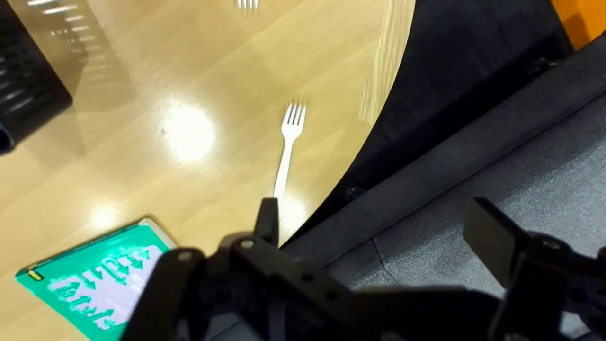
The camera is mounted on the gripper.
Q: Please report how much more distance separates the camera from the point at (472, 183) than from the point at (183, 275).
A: That's about 63.1 centimetres.
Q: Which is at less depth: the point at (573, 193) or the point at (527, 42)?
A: Looks like the point at (573, 193).
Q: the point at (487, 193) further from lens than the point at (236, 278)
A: yes
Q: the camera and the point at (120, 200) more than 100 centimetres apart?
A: no
